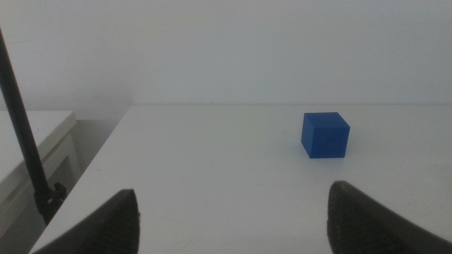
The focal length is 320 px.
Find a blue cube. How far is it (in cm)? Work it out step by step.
Pixel: (325, 135)
Edges: (301, 135), (348, 135)
Size in the image = 348 - 301 = 47 px
True size: about 6.7 cm
Distance = focal length * true size / size in the image = 320 * 6.7 / 47 = 45.6 cm
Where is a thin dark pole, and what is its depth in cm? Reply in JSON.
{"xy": [25, 141], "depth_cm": 43.2}
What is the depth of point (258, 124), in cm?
57.2
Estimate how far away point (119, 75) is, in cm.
63.0
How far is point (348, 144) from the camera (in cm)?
50.2
